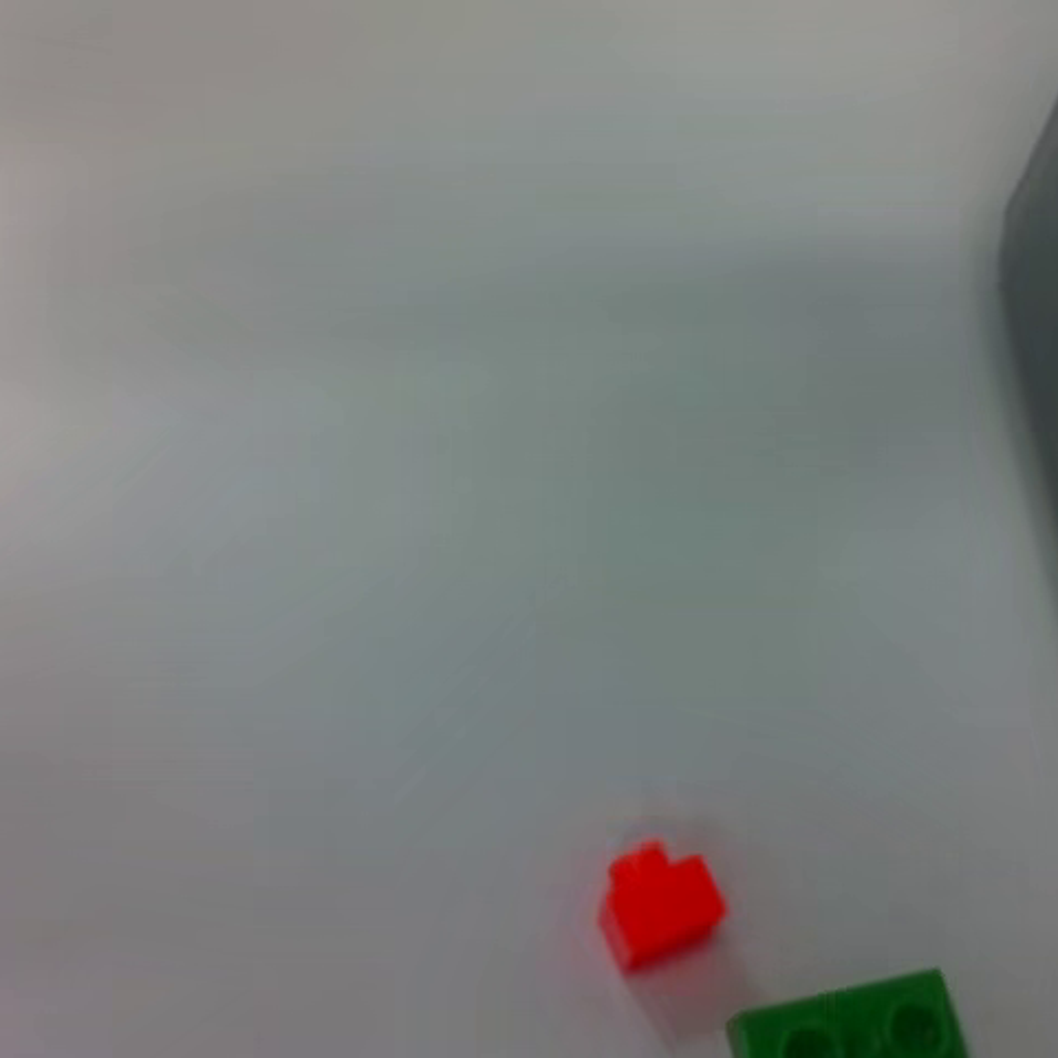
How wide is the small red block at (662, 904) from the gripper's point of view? Maybe 0.018 m.
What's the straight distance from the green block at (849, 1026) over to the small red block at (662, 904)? It comes to 0.031 m.
